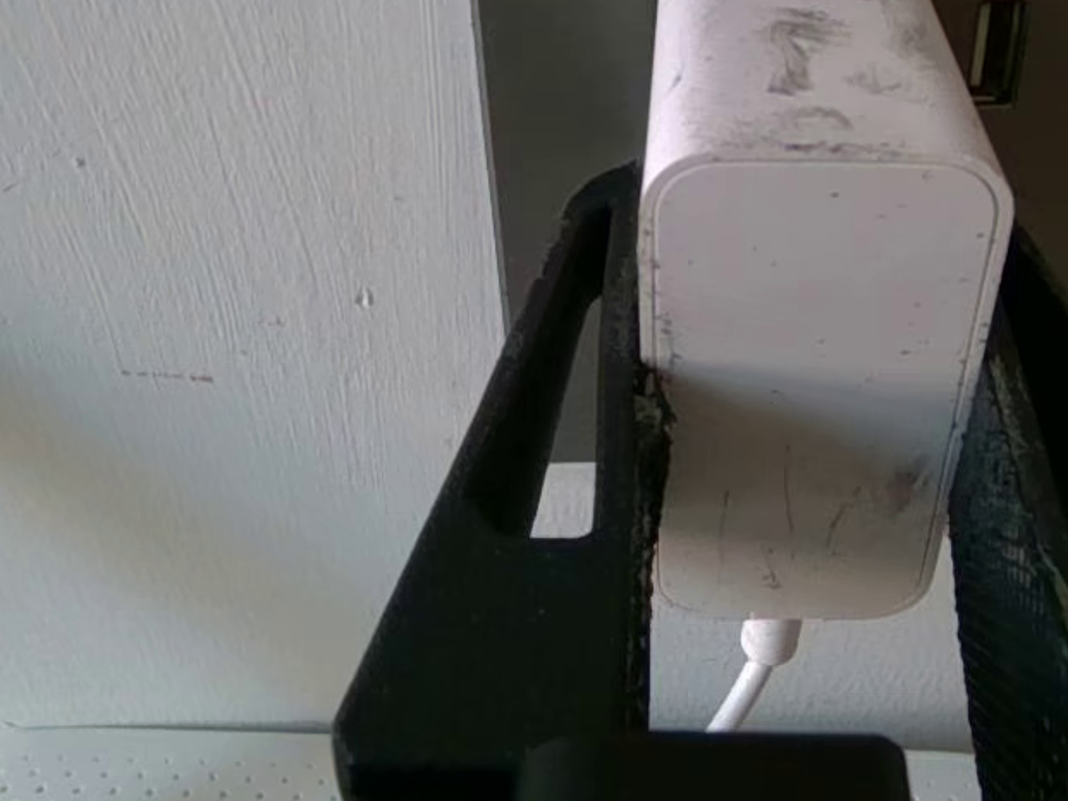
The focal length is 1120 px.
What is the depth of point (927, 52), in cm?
10.5
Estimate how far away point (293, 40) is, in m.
0.135
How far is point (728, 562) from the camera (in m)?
0.114
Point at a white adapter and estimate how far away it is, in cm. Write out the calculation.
Pixel: (829, 207)
Endpoints: (640, 277), (998, 277)
Apparent span = 998 − 640 = 358 px
Physical span ≈ 3.0 cm
Depth = focal length × physical span ÷ apparent span = 1120 × 3.0 ÷ 358 = 9.4 cm
